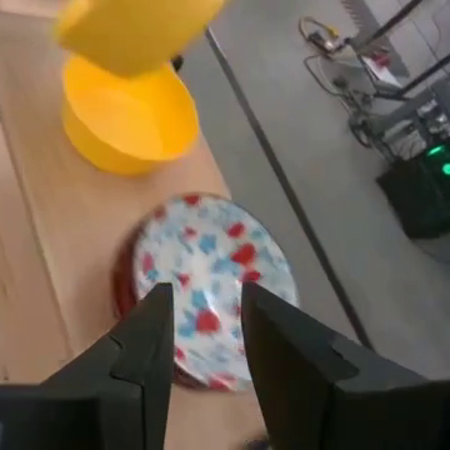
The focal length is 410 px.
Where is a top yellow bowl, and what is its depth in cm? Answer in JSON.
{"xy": [126, 33], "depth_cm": 22.5}
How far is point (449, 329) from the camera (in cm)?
229.9
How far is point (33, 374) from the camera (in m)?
0.386
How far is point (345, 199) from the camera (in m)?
2.364
